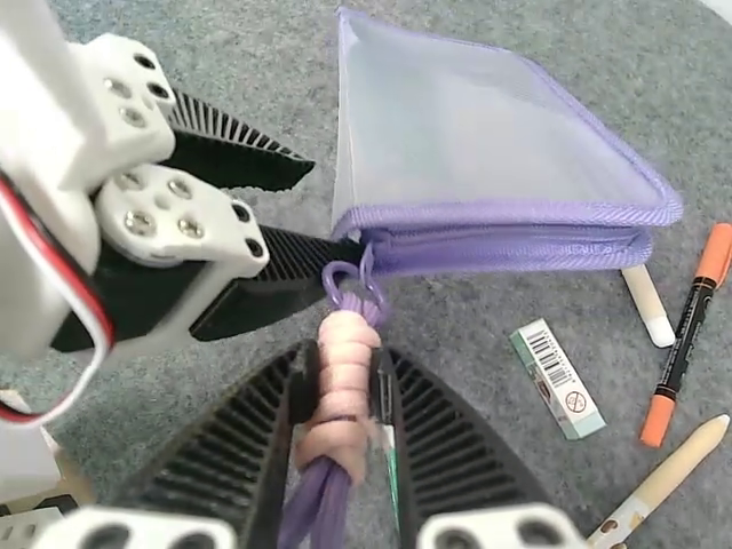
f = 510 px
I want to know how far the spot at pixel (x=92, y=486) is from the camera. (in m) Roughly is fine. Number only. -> 0.24
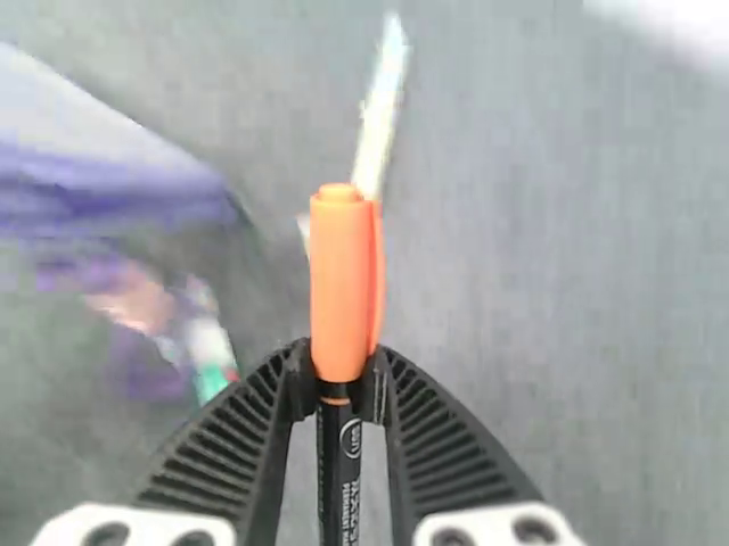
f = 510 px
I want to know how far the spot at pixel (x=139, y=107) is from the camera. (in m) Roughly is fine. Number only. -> 0.30
